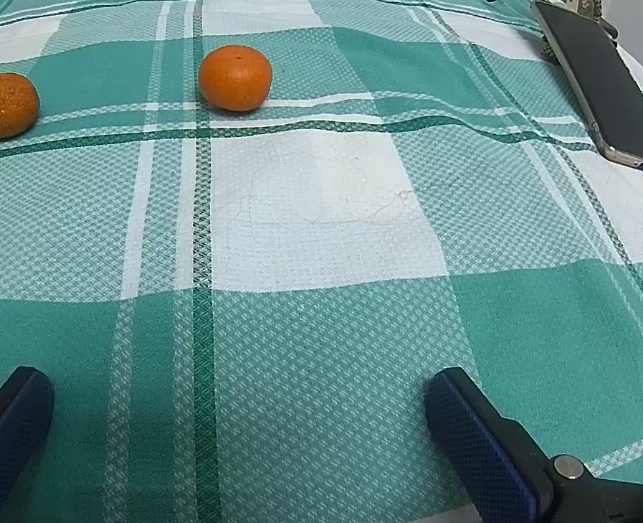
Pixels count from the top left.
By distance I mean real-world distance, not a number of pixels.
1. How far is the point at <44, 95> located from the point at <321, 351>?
About 184 mm
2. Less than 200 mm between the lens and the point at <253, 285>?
Yes
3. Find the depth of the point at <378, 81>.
About 213 mm
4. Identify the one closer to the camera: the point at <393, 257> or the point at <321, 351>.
The point at <321, 351>
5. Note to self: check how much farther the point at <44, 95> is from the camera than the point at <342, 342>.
About 55 mm
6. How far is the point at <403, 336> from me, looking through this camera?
About 128 mm
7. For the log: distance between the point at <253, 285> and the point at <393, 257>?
About 47 mm
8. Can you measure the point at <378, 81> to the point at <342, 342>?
About 147 mm
